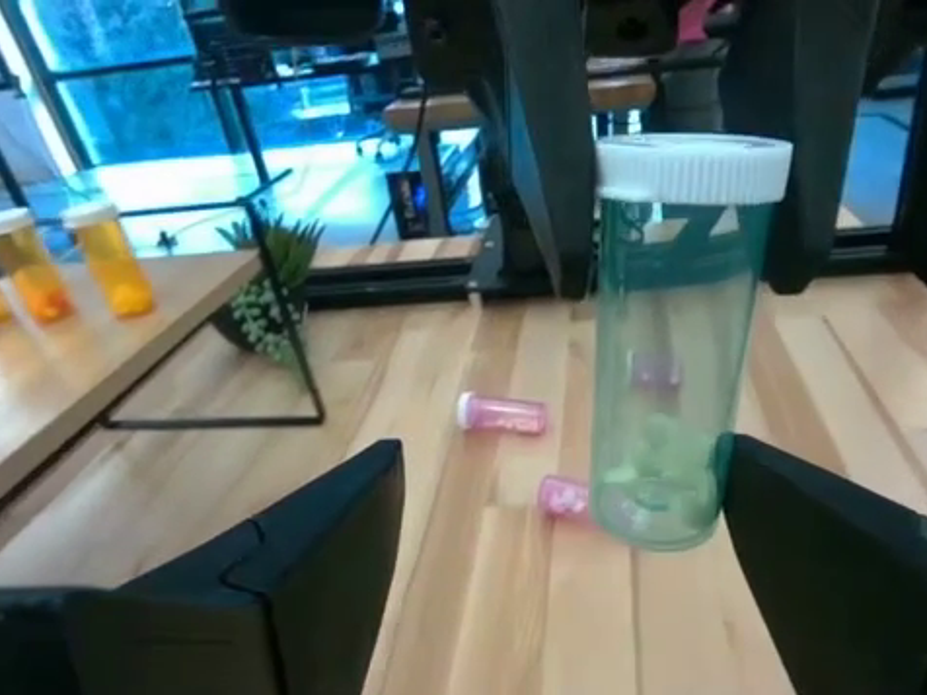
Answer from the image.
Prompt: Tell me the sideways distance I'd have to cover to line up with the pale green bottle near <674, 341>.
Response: right 1.4 cm

